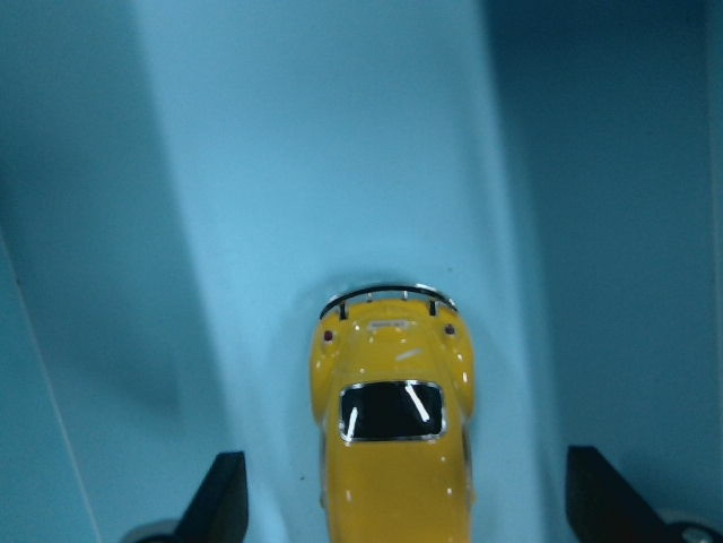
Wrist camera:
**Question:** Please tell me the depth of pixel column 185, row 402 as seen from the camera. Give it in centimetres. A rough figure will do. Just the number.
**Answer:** 17

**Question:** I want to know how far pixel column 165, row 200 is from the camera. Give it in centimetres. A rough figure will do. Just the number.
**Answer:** 16

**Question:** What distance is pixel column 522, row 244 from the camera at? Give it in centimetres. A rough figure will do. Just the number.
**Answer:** 16

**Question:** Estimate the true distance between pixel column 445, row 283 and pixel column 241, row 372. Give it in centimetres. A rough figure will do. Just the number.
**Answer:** 7

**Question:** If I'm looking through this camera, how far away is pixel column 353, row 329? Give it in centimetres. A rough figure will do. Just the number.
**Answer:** 15

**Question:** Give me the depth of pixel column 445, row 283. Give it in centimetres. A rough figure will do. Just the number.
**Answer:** 16

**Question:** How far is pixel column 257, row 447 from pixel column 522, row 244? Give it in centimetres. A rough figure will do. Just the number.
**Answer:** 11

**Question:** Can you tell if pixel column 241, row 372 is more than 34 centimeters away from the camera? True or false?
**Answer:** false

